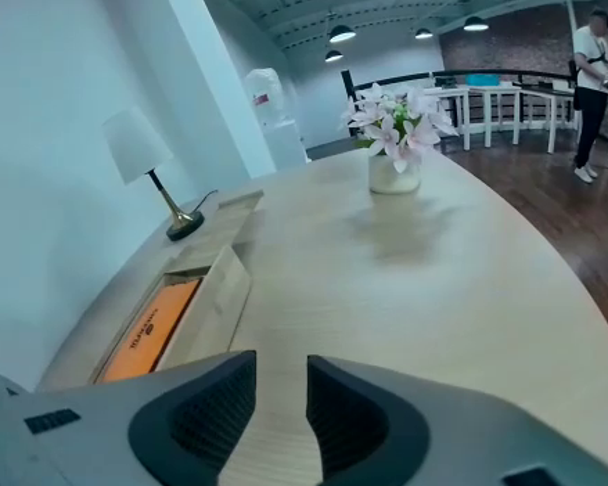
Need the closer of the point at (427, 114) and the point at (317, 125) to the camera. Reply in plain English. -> Of the point at (317, 125) and the point at (427, 114), the one nearer the lens is the point at (427, 114).
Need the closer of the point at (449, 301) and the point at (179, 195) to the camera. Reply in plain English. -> Of the point at (179, 195) and the point at (449, 301), the one nearer the lens is the point at (449, 301).
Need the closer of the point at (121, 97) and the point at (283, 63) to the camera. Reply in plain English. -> Of the point at (283, 63) and the point at (121, 97), the one nearer the lens is the point at (121, 97).
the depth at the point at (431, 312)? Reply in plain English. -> The z-distance from the camera to the point at (431, 312) is 20.1 centimetres.
